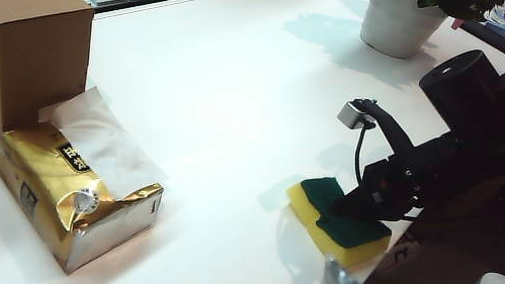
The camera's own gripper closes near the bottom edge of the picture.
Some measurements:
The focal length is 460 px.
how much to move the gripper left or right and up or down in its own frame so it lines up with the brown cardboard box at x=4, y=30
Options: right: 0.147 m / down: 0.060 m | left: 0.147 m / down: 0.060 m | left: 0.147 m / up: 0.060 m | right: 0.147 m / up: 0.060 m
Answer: left: 0.147 m / down: 0.060 m
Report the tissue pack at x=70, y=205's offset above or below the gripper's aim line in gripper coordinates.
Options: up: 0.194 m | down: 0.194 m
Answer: down: 0.194 m
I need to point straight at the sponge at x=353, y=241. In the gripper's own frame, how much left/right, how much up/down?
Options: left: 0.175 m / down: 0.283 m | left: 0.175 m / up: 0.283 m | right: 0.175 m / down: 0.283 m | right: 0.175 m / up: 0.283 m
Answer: right: 0.175 m / down: 0.283 m
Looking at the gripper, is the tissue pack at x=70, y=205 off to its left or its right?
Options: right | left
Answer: left
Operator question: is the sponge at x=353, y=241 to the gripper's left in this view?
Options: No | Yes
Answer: No
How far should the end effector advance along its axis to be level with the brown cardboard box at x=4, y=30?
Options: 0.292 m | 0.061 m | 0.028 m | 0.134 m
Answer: 0.292 m
